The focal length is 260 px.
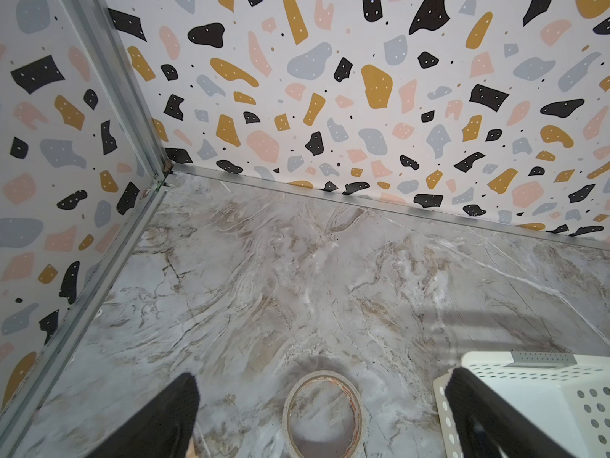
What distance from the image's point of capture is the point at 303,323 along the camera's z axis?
0.350 m

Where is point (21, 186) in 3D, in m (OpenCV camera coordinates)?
(-0.311, -0.044, 0.309)

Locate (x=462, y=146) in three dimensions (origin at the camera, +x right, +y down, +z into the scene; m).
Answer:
(0.263, -0.126, 0.413)

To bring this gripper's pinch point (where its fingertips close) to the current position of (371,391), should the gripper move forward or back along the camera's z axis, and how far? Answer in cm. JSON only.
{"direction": "forward", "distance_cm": 21.6}

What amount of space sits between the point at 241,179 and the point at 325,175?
0.529 feet

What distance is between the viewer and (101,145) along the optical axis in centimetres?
40.5

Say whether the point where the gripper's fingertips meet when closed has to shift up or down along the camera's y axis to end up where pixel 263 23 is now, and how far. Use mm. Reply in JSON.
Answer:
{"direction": "up", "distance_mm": 293}

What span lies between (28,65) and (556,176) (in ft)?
2.459

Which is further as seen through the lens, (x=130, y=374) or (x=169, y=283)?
(x=169, y=283)

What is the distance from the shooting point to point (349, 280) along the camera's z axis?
393 millimetres

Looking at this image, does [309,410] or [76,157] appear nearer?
[309,410]

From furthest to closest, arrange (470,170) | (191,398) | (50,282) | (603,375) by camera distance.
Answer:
1. (470,170)
2. (50,282)
3. (603,375)
4. (191,398)

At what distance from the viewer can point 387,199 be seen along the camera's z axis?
1.705ft

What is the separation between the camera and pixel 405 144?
426mm

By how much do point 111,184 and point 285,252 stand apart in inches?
11.51

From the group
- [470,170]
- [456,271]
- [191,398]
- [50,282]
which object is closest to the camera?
[191,398]

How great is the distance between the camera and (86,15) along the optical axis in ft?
1.087

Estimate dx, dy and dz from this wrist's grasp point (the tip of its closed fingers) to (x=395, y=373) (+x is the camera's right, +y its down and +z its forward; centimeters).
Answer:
(11.3, 12.2, 22.9)

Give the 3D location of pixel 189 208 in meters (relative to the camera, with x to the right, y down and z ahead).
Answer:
(-0.190, -0.031, 0.445)

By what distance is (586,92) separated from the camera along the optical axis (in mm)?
331

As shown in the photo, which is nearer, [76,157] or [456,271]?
[76,157]

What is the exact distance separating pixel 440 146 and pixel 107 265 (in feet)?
1.852

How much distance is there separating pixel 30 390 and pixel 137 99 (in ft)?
1.242

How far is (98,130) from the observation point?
15.59 inches

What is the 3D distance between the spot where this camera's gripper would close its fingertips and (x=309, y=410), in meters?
0.247

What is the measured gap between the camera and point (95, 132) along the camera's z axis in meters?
0.393

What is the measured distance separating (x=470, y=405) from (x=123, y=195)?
1.758 feet
